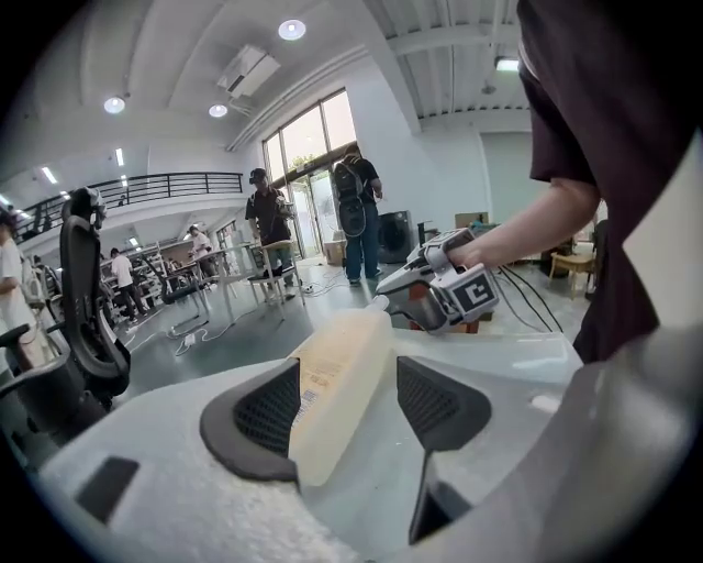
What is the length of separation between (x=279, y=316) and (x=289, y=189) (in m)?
4.478

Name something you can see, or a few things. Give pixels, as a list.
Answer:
- bottle [335, 385]

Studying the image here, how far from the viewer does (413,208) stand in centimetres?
303.7

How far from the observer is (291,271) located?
1603 mm

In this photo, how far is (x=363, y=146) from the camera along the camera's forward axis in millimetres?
3014

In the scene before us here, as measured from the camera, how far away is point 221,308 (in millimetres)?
1967

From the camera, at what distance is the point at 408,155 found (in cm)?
273.1

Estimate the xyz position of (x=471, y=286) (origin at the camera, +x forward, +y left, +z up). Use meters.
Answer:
(0.190, -0.156, -0.012)

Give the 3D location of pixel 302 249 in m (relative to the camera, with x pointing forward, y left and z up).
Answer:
(5.095, 1.563, 0.897)

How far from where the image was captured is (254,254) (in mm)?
1756

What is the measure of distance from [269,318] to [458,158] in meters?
3.914

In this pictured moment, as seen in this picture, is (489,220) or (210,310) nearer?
(210,310)

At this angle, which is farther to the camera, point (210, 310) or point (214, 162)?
point (214, 162)

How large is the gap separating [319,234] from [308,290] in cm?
323.1

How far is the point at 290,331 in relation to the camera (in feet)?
4.119

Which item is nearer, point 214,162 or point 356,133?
point 356,133

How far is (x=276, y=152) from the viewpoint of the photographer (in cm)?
443.2

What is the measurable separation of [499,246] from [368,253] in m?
1.917
